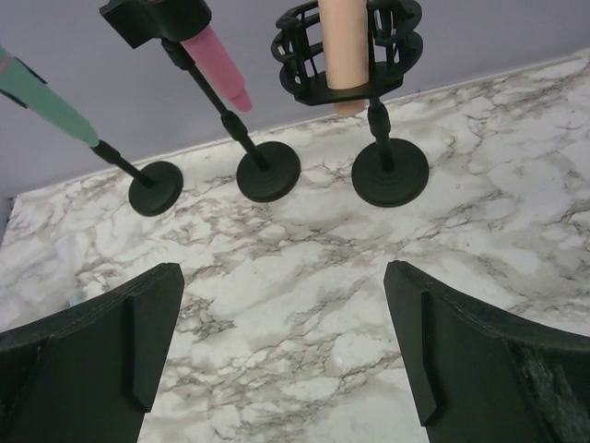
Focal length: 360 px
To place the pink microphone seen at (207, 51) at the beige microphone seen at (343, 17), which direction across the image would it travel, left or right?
right
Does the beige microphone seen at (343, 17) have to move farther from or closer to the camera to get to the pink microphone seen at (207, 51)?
farther
